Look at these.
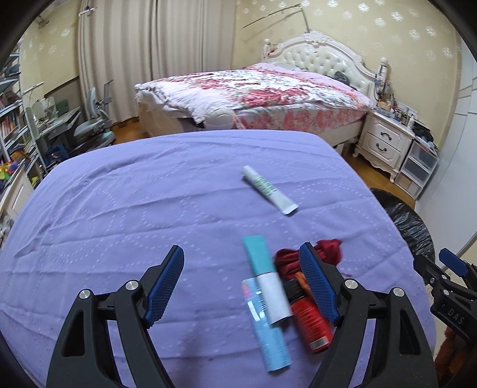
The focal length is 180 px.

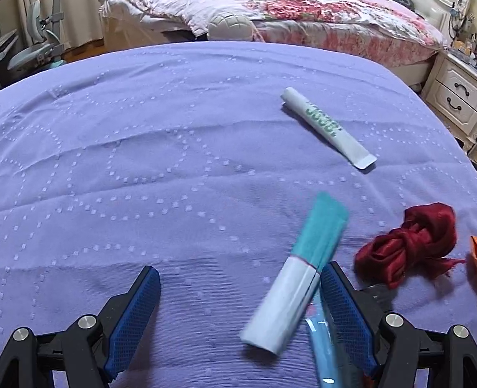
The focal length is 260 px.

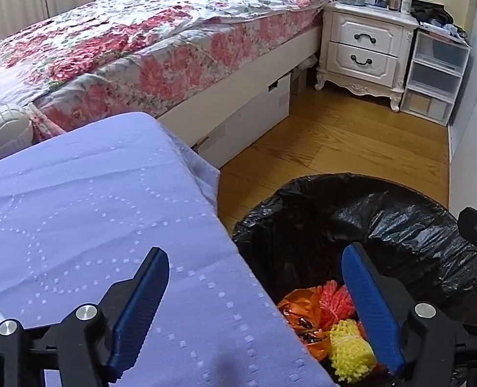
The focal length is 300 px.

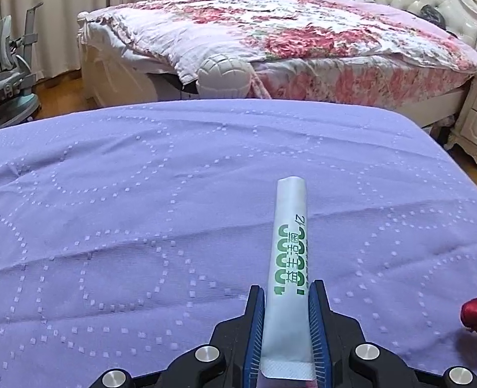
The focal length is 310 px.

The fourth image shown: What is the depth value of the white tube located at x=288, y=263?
122 mm.
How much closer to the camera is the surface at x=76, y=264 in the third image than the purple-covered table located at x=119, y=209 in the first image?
29 mm.
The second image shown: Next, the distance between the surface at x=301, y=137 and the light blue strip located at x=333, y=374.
159 mm.
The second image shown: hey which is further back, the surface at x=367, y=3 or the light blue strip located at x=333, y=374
The surface at x=367, y=3.
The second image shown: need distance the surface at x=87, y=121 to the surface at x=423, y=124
341 mm.
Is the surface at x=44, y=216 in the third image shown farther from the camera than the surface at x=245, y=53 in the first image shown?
No.
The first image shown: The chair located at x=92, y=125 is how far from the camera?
1383 mm.
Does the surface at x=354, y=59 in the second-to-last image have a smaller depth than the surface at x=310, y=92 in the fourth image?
No.
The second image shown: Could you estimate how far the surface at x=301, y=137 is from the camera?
188 mm.
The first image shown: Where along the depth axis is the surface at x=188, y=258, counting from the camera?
171 mm.
